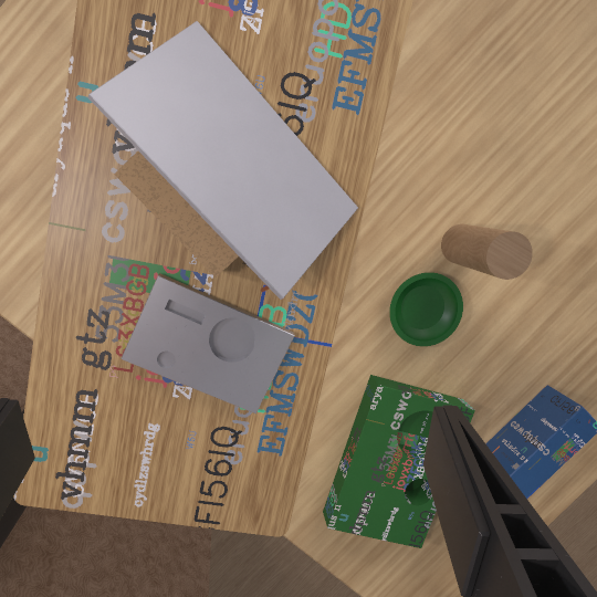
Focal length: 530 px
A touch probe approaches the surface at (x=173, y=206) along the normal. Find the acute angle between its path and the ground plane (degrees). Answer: 90
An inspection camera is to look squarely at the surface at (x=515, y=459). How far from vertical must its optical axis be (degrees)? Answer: 90
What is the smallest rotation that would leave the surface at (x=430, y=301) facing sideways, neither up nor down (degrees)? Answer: 90
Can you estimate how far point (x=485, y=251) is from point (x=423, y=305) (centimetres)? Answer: 9
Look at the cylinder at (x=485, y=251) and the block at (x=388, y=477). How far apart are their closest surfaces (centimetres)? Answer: 10
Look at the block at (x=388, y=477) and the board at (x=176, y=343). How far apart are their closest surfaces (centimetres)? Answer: 7
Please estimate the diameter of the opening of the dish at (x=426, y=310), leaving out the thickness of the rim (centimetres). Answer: 5
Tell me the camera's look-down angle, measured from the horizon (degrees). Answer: 76
